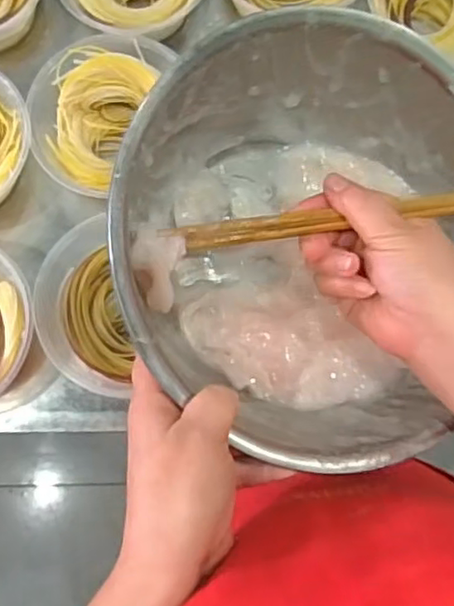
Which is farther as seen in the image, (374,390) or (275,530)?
(374,390)

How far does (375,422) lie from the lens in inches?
16.01

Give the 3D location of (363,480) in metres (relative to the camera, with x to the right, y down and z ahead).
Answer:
(0.083, 0.109, 0.408)

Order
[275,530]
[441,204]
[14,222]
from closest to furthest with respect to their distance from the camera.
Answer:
1. [275,530]
2. [441,204]
3. [14,222]

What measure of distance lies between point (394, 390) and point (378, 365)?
0.020m

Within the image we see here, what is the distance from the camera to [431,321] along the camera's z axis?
35.5 cm

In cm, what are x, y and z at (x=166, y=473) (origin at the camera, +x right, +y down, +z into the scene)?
(-3.0, 8.3, 31.6)

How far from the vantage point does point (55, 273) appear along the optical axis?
22.51 inches

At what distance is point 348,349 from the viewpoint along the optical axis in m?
0.454

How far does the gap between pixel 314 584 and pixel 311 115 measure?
0.320m

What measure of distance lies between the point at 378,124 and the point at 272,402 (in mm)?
211

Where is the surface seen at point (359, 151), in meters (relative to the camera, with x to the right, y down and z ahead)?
(0.099, -0.114, 0.482)

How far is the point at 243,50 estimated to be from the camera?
1.243 ft

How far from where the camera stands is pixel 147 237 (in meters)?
0.375

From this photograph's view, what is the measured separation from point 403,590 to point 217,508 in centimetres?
8.8

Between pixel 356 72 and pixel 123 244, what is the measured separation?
0.204 meters

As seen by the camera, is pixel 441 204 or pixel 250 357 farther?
pixel 250 357

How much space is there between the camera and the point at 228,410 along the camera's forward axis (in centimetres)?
34.1

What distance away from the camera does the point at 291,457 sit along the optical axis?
365 millimetres

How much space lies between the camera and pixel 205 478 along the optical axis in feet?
1.025

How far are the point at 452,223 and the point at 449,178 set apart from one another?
3.3cm

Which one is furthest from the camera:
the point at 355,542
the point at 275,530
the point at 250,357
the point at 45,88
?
the point at 45,88

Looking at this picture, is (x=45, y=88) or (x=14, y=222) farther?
(x=14, y=222)
